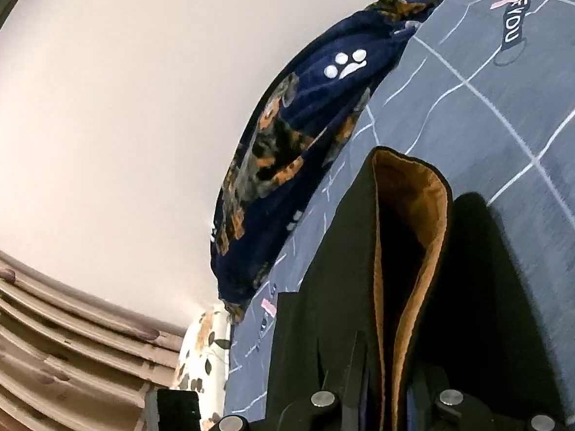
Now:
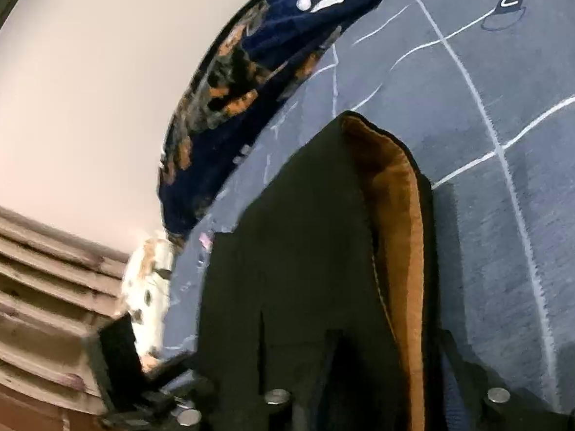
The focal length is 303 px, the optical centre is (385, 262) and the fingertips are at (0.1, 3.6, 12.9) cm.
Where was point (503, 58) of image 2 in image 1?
[518, 86]
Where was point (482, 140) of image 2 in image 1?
[518, 156]
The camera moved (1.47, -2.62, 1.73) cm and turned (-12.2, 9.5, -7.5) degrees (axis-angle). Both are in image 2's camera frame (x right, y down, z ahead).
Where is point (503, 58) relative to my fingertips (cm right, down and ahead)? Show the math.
Same point in image 1: (518, 86)
Lens distortion: too large to triangulate
Depth by eye ≈ 13.9 cm
Right of the camera ≈ 7.0 cm
Down from the camera ≈ -12.1 cm
From the fingertips = (right, down, depth) - fingertips = (7.0, -12.1, 13.9) - (0.1, 3.6, 12.9) = (6.9, -15.7, 1.0) cm
Is that point where the fingertips would close? no
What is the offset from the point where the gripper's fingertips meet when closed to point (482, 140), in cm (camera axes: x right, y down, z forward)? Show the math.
Same point in image 1: (518, 156)
Lens distortion: large, but it mostly cancels out here
With the camera's turn undone = (518, 156) rotated by (12.2, -9.5, 7.5) degrees = (488, 103)
Shift in y = 103 - 140 = -37 px
Pixels from centre = 103 - 262 = -159 px
Depth = (focal length · move down - pixels from centre · move ahead) / shift = (303 · (-2.62) - (-159) · 1.73) / (-37) = (-793.86 - (-275.07)) / (-37) = -518.79 / (-37) = 14.0 cm
Right of the camera ≈ 5.0 cm
Down from the camera ≈ -6.3 cm
From the fingertips = (right, down, depth) - fingertips = (5.0, -6.3, 14.0) - (0.1, 3.6, 12.9) = (4.9, -9.9, 1.1) cm
Is that point where the fingertips would close? no
